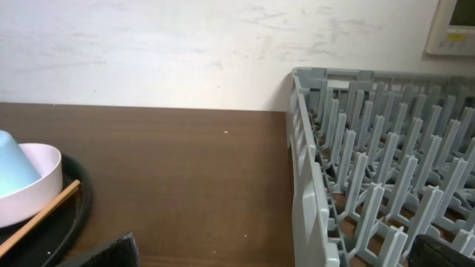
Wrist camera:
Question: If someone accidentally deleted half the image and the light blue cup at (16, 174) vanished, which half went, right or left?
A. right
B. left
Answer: B

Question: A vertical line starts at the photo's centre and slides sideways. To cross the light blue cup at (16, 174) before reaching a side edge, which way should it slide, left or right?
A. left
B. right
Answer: A

